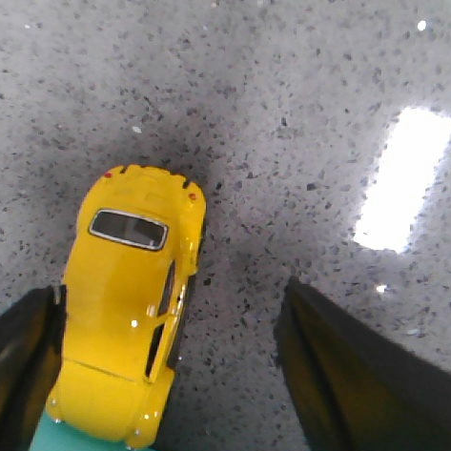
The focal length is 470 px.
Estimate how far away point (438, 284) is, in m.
0.17
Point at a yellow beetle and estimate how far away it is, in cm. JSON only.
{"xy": [133, 256], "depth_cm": 15.0}
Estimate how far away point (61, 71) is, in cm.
19.1
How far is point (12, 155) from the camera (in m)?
0.20
